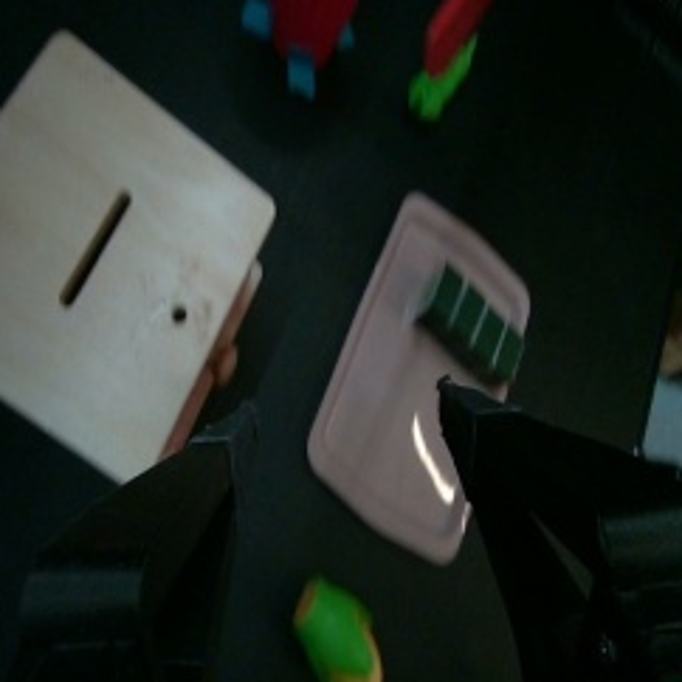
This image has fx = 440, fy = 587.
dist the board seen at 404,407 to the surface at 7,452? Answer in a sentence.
Measured point to point, the board seen at 404,407 and the surface at 7,452 are 12 inches apart.
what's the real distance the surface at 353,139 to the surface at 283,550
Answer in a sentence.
The straight-line distance between the surface at 353,139 and the surface at 283,550 is 12 inches.
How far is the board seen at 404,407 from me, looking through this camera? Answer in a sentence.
Relative to the camera, the board seen at 404,407 sits at a depth of 16 inches.
